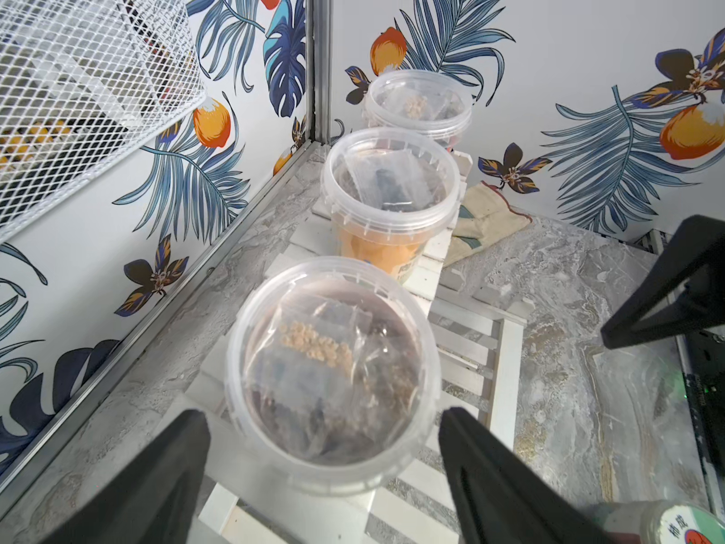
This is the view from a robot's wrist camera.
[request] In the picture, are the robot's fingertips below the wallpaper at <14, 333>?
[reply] yes
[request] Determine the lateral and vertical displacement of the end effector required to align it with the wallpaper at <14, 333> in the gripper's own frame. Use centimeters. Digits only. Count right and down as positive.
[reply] -33.9, 13.5
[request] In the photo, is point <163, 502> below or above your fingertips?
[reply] below
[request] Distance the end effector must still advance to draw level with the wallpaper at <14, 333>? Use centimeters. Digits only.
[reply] 19.9
